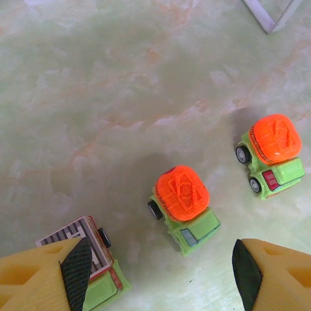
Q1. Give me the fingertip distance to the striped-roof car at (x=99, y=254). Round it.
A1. The striped-roof car at (x=99, y=254) is 2 inches away.

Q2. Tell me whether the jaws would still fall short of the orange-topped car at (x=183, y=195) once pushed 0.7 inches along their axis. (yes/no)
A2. yes

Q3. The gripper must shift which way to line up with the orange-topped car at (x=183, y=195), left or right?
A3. It's right for the orange-topped car at (x=183, y=195).

